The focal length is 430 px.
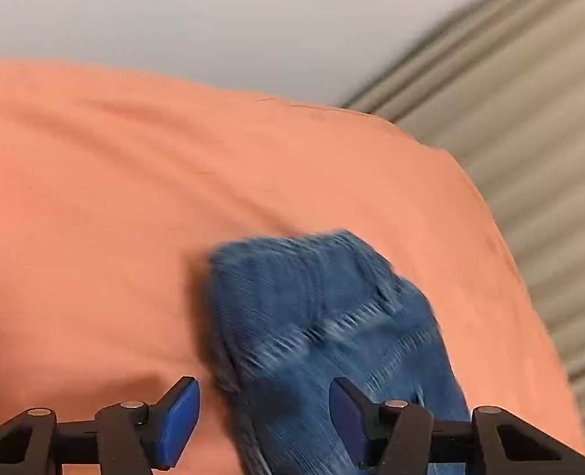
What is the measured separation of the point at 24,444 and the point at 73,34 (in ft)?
2.69

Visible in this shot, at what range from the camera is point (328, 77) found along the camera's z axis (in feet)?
4.38

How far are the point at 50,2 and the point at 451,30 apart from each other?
127.7cm

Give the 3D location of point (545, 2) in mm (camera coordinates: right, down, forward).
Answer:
(896, -854, 1141)

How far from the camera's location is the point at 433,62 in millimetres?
1405

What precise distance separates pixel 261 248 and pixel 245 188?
71 millimetres

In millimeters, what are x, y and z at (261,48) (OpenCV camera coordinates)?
(-72, -490, 1029)

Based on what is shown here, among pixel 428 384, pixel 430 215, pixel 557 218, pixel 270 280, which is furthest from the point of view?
pixel 557 218

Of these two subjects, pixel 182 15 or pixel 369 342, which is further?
pixel 182 15

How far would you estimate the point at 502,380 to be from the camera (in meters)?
0.49

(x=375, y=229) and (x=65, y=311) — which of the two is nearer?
(x=65, y=311)

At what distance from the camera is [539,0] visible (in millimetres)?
1150

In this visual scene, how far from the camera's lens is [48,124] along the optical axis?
0.18m

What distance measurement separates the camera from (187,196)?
0.725 feet

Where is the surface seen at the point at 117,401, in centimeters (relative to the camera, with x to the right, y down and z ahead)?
(-6.6, 6.1, 14.5)

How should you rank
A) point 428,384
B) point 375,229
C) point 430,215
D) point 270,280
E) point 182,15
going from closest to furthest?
point 270,280, point 428,384, point 375,229, point 430,215, point 182,15

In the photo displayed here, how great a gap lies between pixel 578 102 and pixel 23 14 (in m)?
1.55

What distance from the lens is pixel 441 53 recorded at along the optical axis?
1376 millimetres

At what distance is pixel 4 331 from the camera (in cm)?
12.4

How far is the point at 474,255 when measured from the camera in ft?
2.00

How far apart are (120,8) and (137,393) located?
766 mm

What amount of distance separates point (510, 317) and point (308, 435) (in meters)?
0.59
